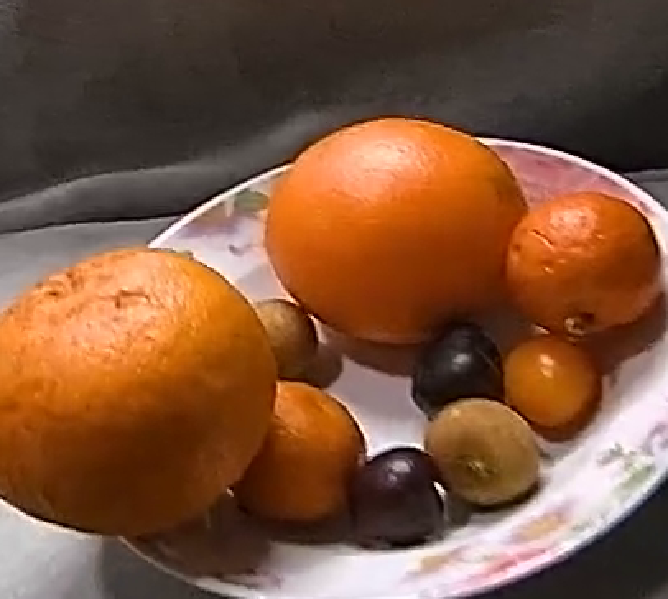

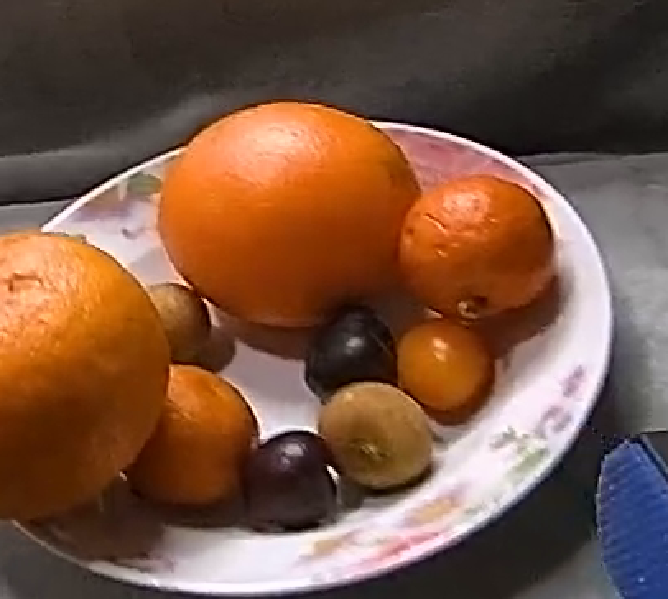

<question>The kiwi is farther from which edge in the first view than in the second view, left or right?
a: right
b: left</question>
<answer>b: left</answer>
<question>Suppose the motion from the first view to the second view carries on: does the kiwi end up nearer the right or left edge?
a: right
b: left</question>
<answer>b: left</answer>
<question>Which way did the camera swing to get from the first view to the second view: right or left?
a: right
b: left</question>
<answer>a: right</answer>
